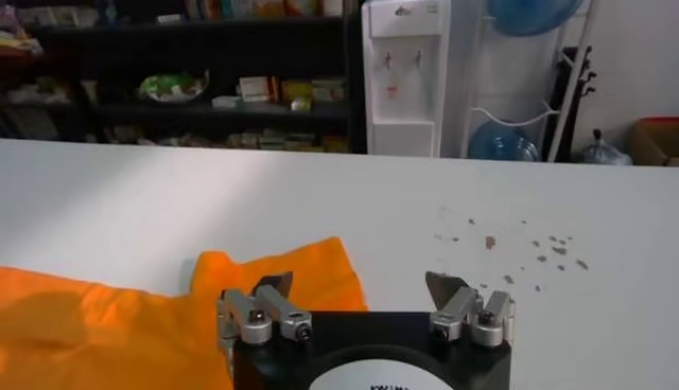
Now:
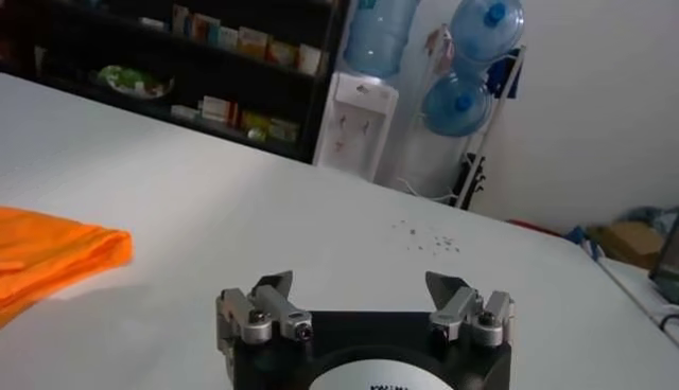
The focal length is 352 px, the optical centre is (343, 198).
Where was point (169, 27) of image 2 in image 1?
[185, 16]
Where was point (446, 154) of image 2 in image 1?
[533, 58]
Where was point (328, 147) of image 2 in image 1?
[379, 96]
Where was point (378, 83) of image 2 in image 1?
out of view
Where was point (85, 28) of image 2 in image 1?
[118, 47]
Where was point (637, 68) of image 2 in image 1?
out of view
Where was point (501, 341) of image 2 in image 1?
on the gripper
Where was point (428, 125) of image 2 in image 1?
[499, 29]
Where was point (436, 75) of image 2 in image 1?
out of view
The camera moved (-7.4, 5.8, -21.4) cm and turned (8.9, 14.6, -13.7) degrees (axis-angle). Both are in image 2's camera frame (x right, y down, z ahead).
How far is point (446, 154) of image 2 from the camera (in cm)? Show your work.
Match in image 1: (533, 58)
Lens distortion: small
Without the rotation = (533, 58) rotated by (-8.9, -14.6, 13.7) degrees = (442, 160)
Parallax in y = 160 - 154 = 6 px, too small to triangulate
Depth ~ 190.2 cm
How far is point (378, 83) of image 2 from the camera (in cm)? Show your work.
Match in image 1: out of view, so can't triangulate
Depth ~ 150.5 cm
